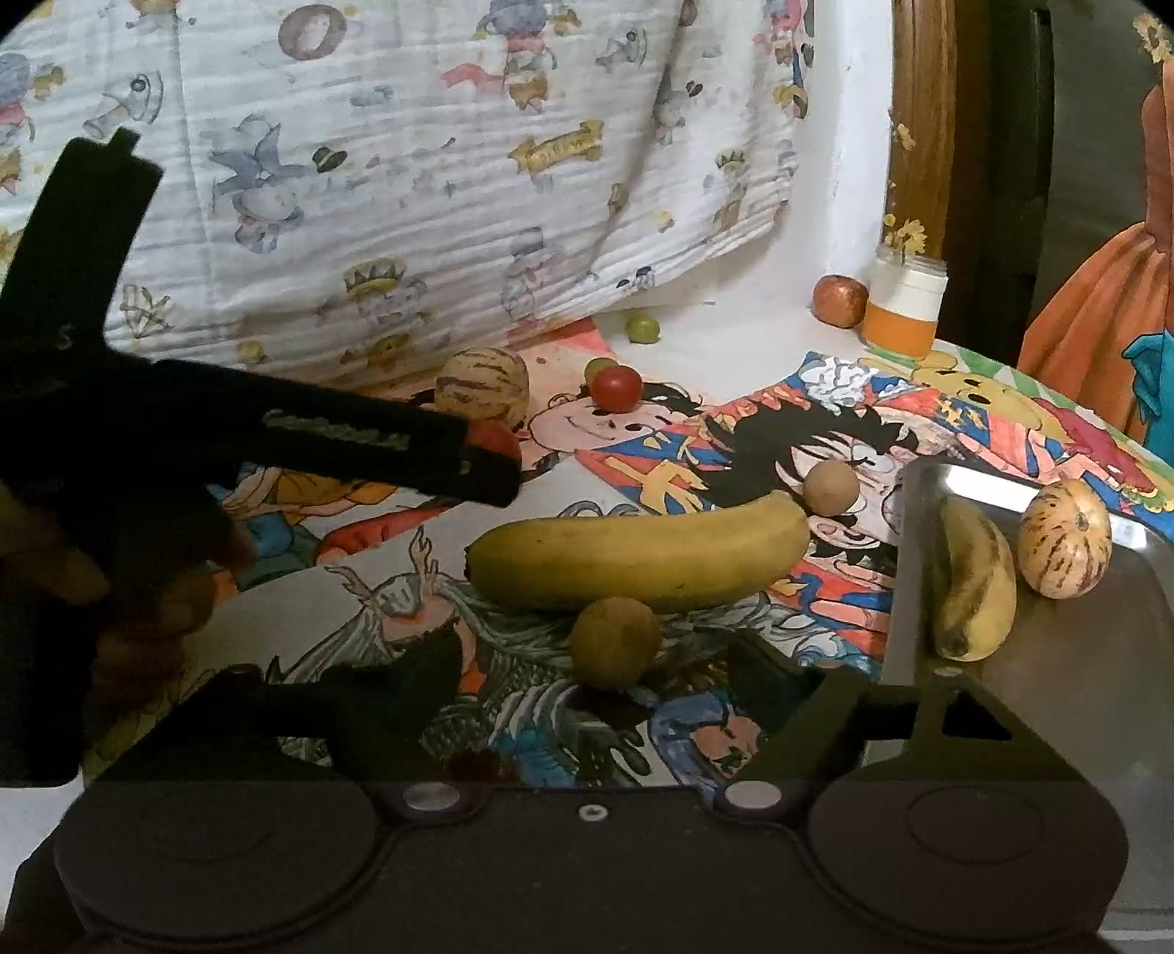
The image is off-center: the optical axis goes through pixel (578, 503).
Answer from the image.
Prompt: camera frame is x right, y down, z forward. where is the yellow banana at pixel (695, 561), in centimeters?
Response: (3.2, 1.8, 17.1)

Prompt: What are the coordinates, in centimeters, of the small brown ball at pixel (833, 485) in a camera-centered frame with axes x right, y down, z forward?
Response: (11.0, -0.9, 23.4)

